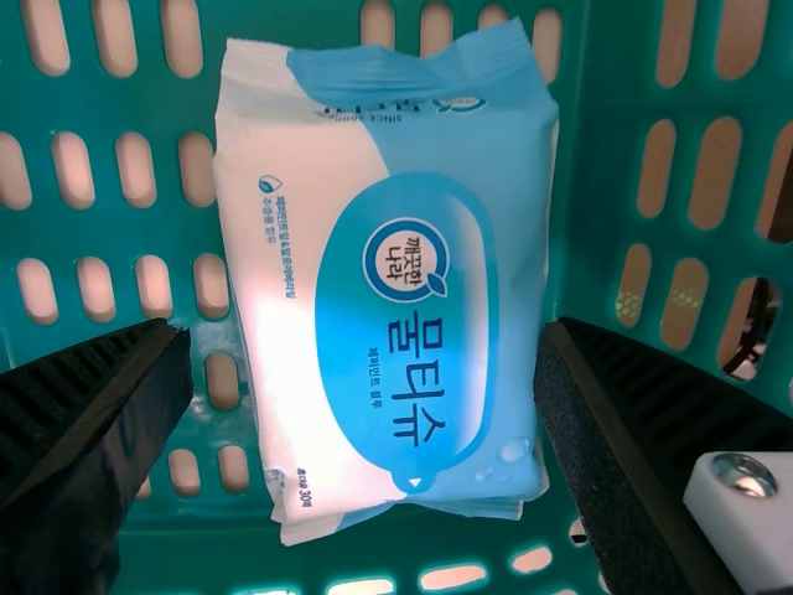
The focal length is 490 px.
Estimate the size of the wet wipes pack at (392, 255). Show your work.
True size ≈ 12.5 cm
Endpoints: (378, 46), (410, 501)
Size in the image = √((410 - 378)² + (501 - 46)²) = 456 px
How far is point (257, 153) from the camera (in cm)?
11.0
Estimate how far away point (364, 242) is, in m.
0.114
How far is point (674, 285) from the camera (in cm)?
12.9
